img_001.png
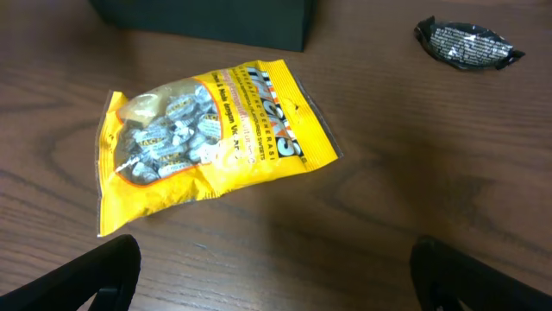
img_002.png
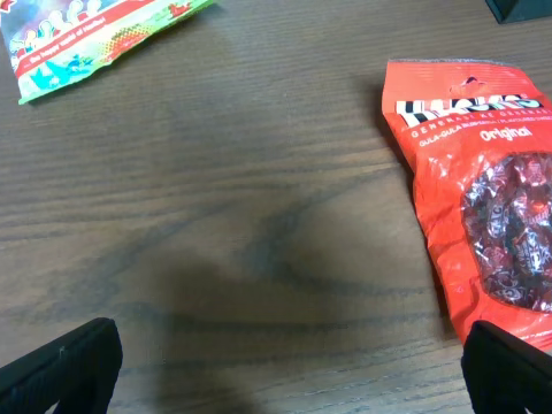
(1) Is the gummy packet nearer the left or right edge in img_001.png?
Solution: Right.
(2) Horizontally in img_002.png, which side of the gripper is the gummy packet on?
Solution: Right.
